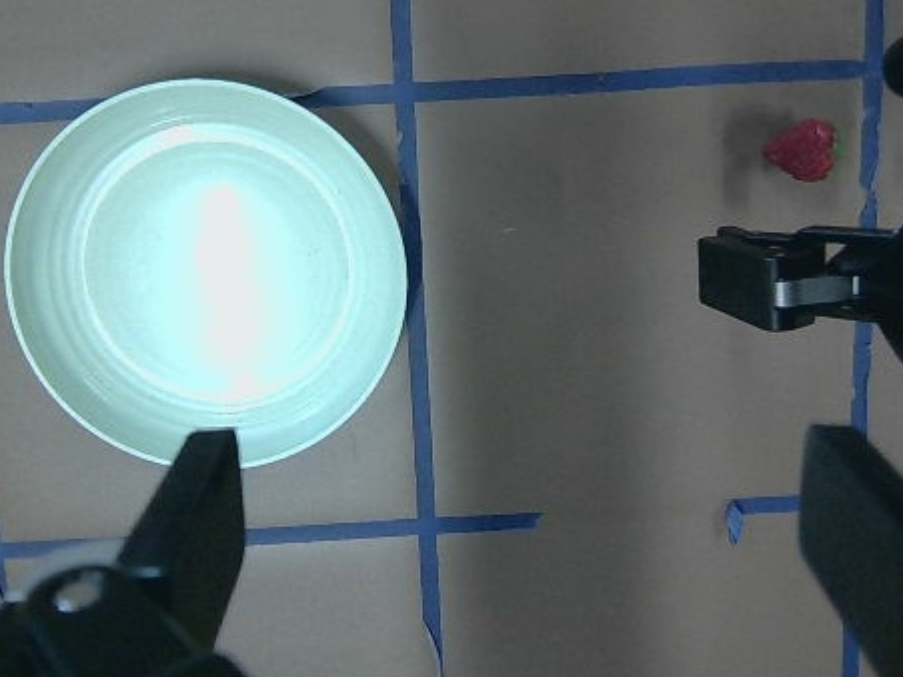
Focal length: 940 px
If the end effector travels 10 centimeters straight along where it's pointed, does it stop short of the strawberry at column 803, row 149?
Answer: Yes.
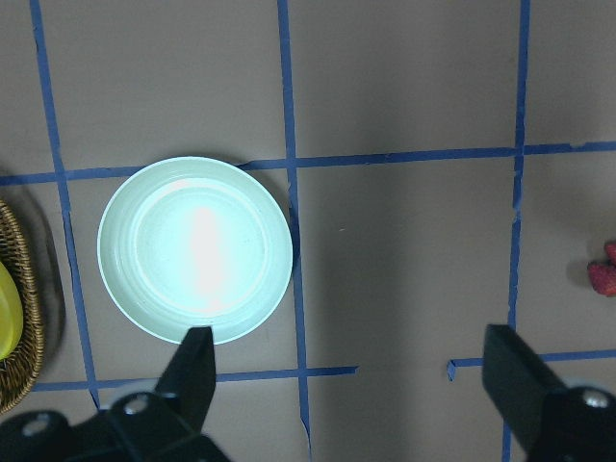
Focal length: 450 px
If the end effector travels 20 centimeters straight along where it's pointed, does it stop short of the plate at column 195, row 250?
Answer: Yes.
